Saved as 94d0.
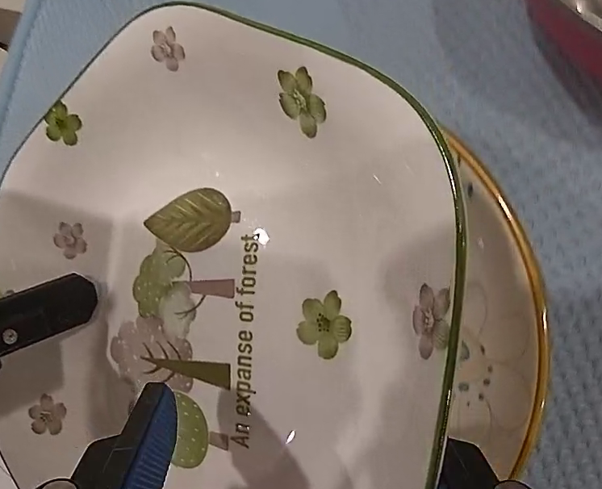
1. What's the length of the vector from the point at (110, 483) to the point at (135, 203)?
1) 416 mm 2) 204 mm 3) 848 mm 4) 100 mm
4
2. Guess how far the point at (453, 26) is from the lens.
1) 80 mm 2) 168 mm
2
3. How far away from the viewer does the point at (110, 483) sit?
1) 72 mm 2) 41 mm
1
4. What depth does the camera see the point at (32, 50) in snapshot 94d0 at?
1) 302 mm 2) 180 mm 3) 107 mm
1
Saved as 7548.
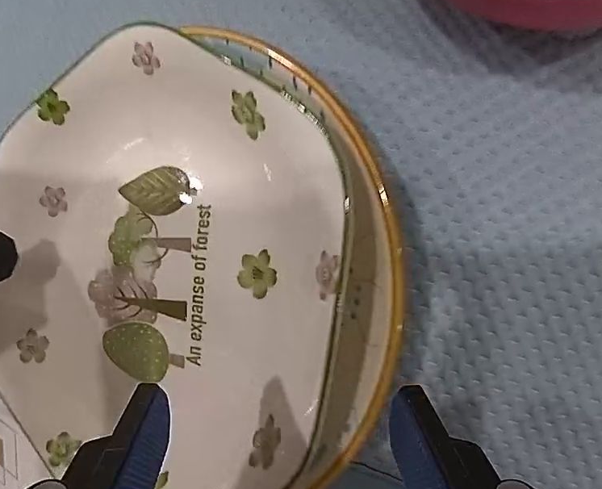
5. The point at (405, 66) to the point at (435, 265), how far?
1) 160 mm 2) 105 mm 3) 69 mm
3
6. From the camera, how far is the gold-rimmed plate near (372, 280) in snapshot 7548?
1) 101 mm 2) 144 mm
2
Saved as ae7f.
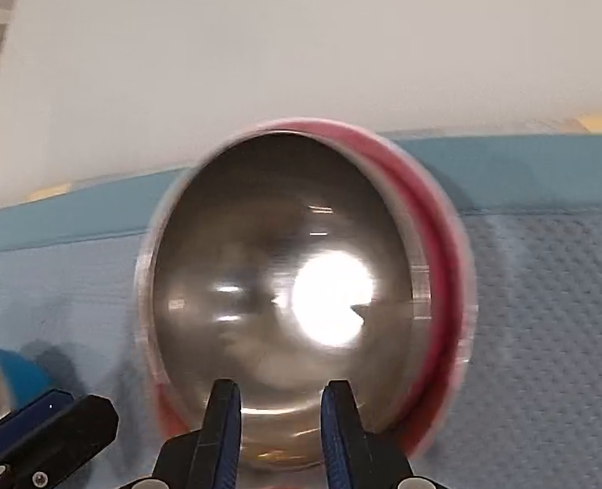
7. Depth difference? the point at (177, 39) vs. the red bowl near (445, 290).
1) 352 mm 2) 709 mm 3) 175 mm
3
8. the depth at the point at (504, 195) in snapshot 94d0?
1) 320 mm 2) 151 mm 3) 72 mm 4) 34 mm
2
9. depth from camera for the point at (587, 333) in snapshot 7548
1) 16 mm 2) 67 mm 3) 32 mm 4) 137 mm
4
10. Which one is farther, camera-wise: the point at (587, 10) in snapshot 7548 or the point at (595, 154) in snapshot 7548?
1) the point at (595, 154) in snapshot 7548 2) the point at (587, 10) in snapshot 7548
1
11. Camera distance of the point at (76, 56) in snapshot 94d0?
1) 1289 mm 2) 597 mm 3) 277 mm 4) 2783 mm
3
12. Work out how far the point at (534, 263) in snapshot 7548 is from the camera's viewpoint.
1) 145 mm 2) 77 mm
1
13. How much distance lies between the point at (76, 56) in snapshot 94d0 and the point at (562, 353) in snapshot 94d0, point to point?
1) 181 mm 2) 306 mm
2
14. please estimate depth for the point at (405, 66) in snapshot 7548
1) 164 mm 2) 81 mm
1
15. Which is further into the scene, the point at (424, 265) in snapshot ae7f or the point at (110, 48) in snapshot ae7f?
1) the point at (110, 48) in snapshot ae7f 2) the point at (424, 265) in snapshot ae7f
1
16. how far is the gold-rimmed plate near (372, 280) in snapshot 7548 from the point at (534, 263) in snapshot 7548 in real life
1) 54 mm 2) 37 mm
1
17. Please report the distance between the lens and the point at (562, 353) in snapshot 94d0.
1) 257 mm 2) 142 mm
2
